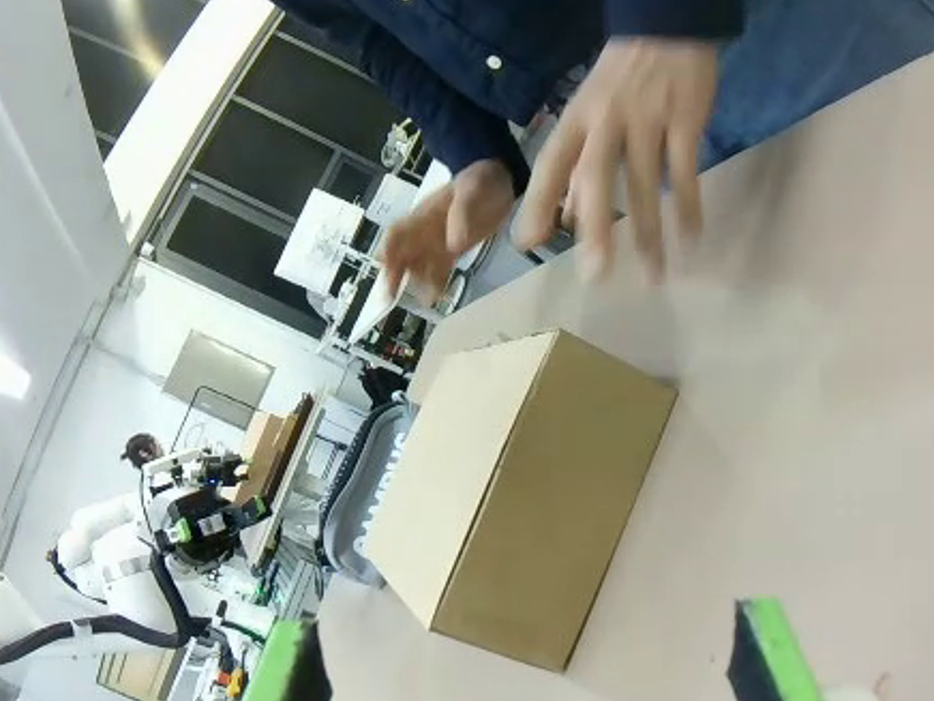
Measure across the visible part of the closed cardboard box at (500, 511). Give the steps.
Real span ≈ 18.7 cm
Endpoints: (449, 638), (573, 337)
Span in the image = √((573 − 449)² + (638 − 337)²) = 326 px
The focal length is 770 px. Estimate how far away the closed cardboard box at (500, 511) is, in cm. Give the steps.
Distance = focal length × real span ÷ span in the image = 770 × 18.7 ÷ 326 = 44.2 cm
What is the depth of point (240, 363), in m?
5.763
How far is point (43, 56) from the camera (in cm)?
276.5
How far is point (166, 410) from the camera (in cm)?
556.5
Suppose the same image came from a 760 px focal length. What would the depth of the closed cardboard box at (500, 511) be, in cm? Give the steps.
Distance = focal length × real span ÷ span in the image = 760 × 18.7 ÷ 326 = 43.6 cm
